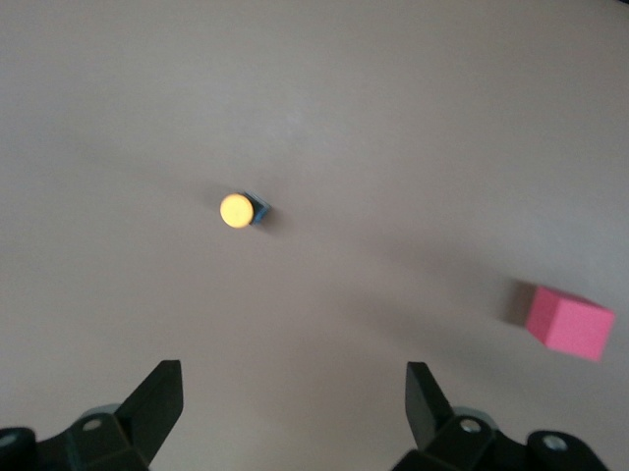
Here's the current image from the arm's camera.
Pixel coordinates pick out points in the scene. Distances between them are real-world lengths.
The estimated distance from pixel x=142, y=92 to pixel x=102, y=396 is 18.3 inches.
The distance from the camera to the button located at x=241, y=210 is 17.3 inches.
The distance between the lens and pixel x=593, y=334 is 16.8 inches.
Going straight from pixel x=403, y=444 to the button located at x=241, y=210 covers 15.7 inches.
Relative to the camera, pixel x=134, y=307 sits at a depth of 22.2 inches.
